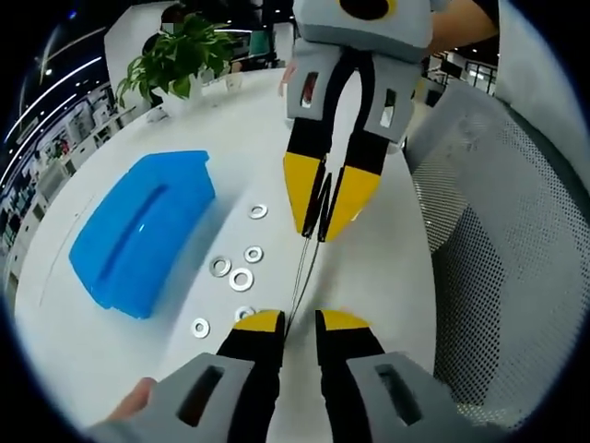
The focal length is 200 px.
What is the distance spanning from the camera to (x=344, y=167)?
0.332ft

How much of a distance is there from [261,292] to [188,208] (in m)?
0.101

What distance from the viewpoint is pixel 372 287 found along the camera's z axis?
0.135 meters

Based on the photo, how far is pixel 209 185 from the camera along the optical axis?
187 mm

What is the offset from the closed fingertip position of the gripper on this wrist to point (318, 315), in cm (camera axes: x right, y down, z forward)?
(0.8, -0.5, -1.1)

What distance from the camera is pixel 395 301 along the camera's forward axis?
12.6 centimetres

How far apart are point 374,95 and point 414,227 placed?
0.134 m

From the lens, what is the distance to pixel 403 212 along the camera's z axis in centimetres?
18.3

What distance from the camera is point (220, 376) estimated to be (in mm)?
50

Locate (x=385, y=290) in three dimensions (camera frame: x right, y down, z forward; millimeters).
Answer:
(66, 51, 132)

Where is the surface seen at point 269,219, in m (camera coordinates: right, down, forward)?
(-0.027, -0.003, 0.181)

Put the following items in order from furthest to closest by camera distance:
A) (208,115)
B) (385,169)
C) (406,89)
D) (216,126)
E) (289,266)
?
(208,115), (216,126), (385,169), (289,266), (406,89)

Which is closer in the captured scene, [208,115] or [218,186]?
[218,186]

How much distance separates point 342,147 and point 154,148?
397 mm

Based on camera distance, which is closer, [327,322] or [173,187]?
[327,322]

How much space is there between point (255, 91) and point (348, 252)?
660 mm

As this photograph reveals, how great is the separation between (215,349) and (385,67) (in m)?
0.214

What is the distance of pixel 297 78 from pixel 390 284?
0.160 m

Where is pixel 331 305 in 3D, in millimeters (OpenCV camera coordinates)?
(23, 59, 128)

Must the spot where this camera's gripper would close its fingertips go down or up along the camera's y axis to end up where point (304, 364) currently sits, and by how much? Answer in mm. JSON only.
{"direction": "down", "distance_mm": 32}

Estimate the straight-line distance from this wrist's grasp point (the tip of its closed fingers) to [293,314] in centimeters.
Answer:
1.2

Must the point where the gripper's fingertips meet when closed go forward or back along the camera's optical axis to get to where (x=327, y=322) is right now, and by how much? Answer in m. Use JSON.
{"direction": "back", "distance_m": 0.025}

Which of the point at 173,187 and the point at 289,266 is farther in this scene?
the point at 173,187

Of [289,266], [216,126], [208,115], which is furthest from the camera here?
[208,115]

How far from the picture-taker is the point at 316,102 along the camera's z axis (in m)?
0.098

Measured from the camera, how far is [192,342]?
10.6 cm

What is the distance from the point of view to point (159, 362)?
91 millimetres
